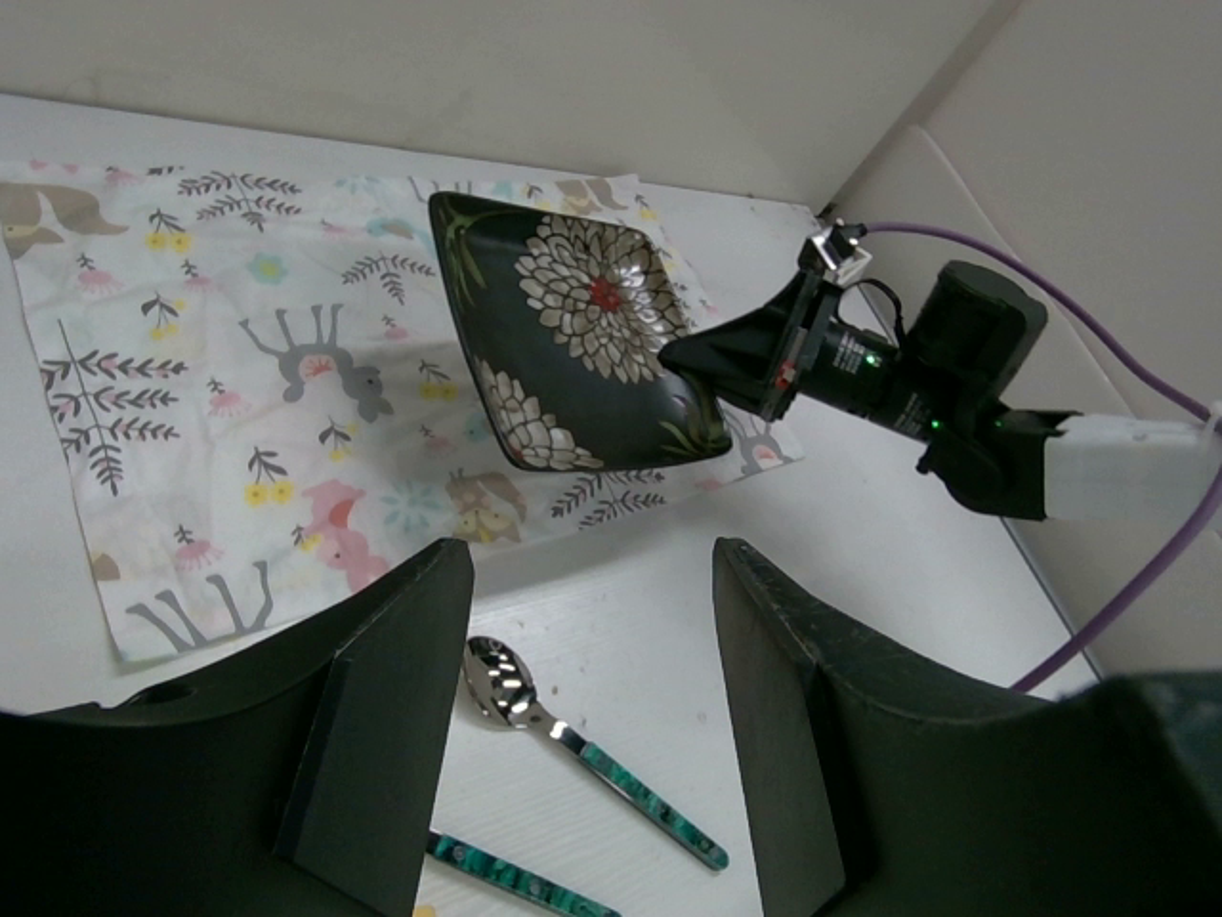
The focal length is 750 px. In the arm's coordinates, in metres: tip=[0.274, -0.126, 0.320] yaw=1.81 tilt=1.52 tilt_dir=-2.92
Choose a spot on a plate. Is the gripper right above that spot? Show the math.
Plate: at (571, 337)
Where the gripper would land: (335, 826)
Gap right in the image ≈ 0.073 m
Gap up in the image ≈ 0.284 m
Image right, in the arm's axes = (cos(yaw), sin(yaw)) = (cos(1.81), sin(1.81)) = (-0.237, 0.972)
Image up, in the arm's axes = (-sin(yaw), cos(yaw)) = (-0.972, -0.237)
Move = gap right * image right + gap up * image up = 0.073 * (-0.237, 0.972) + 0.284 * (-0.972, -0.237) = (-0.293, 0.004) m
Target = tip + move = (0.274, -0.126) + (-0.293, 0.004) = (-0.019, -0.122) m
Distance to move = sqrt((-0.293)^2 + 0.004^2) = 0.293 m
Lined up (within 0.02 m)? 0.293 >= 0.02, so no
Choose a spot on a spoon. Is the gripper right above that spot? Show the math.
Spoon: at (583, 746)
Where the gripper would land: (335, 826)
Gap right in the image ≈ 0.132 m
Gap up in the image ≈ 0.055 m
Image right, in the arm's axes = (cos(yaw), sin(yaw)) = (cos(1.81), sin(1.81)) = (-0.237, 0.972)
Image up, in the arm's axes = (-sin(yaw), cos(yaw)) = (-0.972, -0.237)
Move = gap right * image right + gap up * image up = 0.132 * (-0.237, 0.972) + 0.055 * (-0.972, -0.237) = (-0.085, 0.115) m
Target = tip + move = (0.274, -0.126) + (-0.085, 0.115) = (0.189, -0.011) m
Distance to move = sqrt((-0.085)^2 + 0.115^2) = 0.143 m
Lined up (within 0.02 m)? 0.143 >= 0.02, so no
